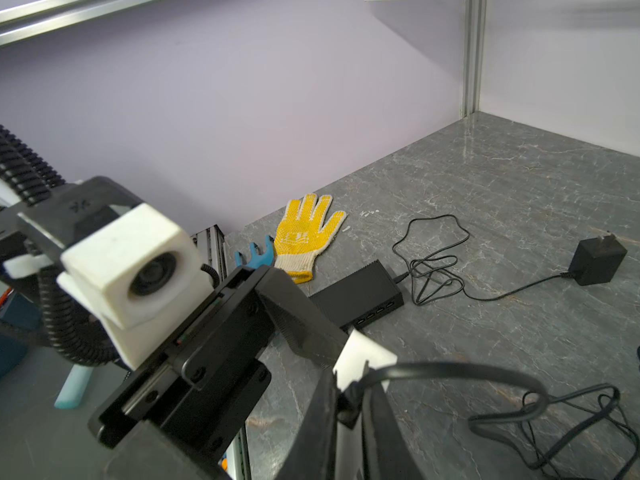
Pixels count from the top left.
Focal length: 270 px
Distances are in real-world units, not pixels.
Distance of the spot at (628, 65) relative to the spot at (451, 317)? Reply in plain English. The Euclidean distance from the spot at (451, 317) to the spot at (628, 65) measures 49 cm.
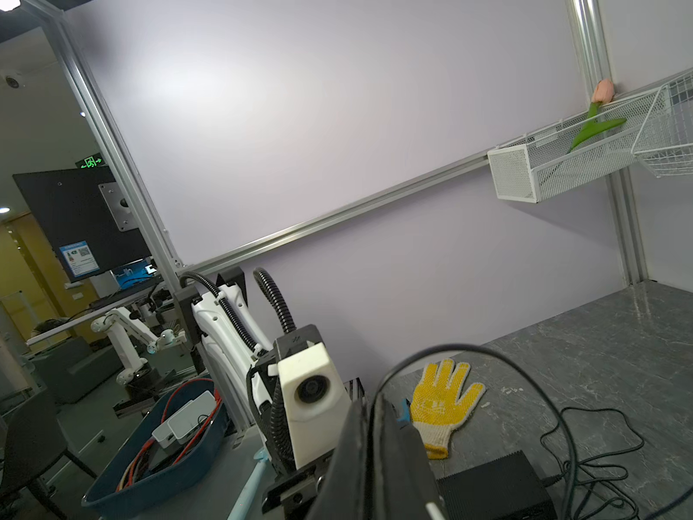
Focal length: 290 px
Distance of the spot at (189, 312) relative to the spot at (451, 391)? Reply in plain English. The Euclidean distance from the spot at (451, 391) to the spot at (189, 312) measures 48 cm.
